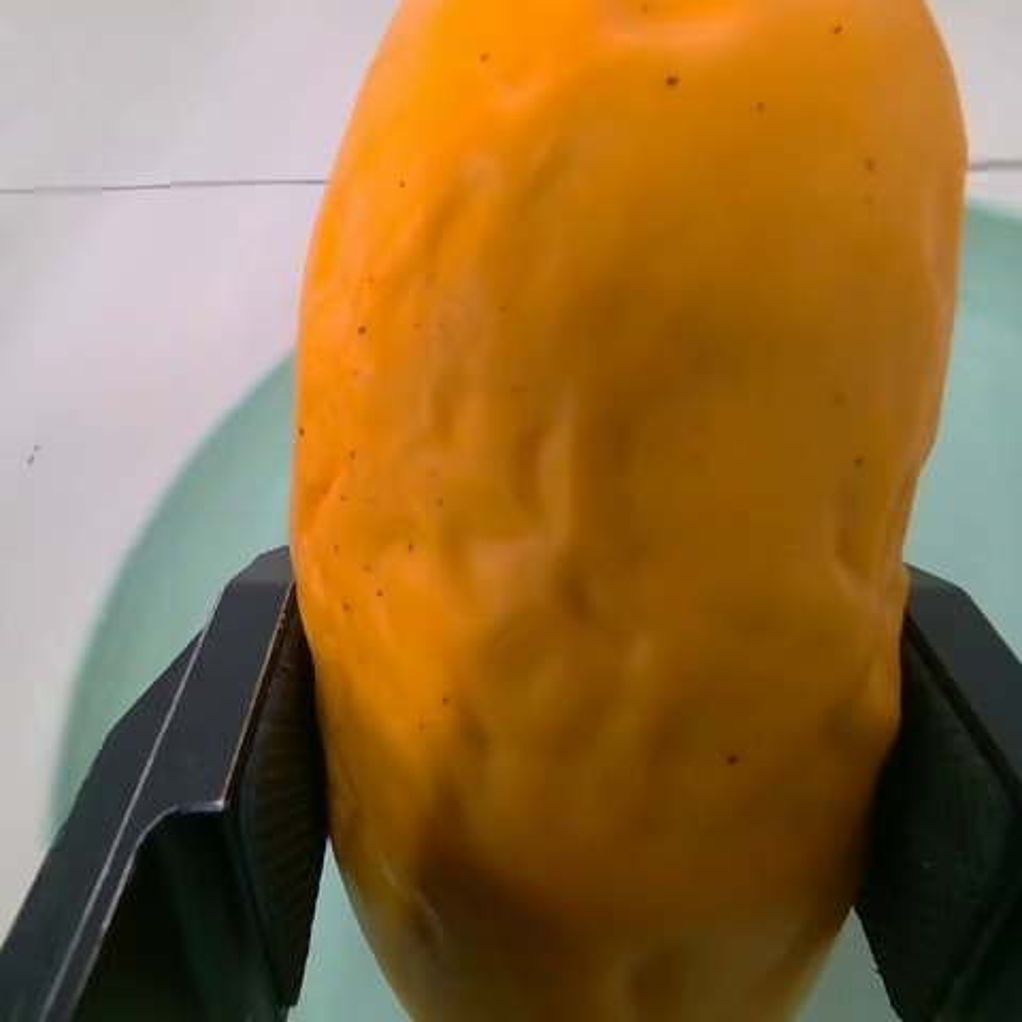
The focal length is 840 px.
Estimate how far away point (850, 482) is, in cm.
5.6
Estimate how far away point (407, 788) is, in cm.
6.1
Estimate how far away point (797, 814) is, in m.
0.061
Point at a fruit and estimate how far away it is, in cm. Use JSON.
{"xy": [635, 260], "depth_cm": 5.3}
